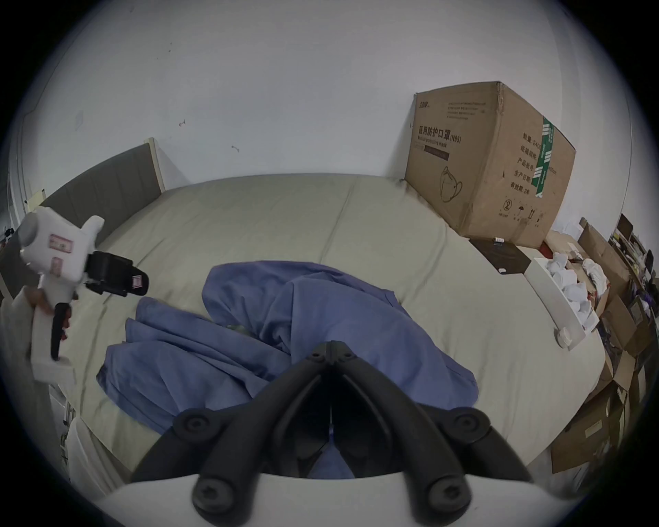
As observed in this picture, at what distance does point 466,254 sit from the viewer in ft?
1.444

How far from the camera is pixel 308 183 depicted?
0.794 metres

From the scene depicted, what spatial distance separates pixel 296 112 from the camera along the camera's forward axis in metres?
0.760

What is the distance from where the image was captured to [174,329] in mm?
239

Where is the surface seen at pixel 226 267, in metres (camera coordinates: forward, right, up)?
(0.349, -0.201, -0.008)

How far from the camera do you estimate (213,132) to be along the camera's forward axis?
30.60 inches

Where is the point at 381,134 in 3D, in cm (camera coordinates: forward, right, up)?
(83.6, 26.6, 66.4)

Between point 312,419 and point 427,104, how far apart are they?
1.042 metres

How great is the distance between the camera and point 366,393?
0.064m

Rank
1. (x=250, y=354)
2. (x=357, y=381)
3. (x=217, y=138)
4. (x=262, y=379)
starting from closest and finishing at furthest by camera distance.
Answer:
(x=357, y=381) < (x=262, y=379) < (x=250, y=354) < (x=217, y=138)

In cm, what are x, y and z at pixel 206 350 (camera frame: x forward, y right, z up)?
(21.6, -16.8, -11.9)

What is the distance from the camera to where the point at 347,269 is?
1.235 ft

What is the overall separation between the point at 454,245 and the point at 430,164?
42.7 cm

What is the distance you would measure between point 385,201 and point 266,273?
518 millimetres

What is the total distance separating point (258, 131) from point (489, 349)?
1.187m

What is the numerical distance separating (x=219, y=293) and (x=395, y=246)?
38.4 centimetres

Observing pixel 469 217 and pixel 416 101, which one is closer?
pixel 469 217

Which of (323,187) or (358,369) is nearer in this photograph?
(358,369)

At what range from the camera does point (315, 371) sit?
0.259 feet

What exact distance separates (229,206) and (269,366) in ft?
1.948

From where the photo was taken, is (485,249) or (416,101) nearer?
(485,249)

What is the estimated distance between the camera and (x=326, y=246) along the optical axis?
431mm

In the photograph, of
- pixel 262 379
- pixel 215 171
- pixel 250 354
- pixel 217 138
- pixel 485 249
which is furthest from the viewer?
pixel 215 171
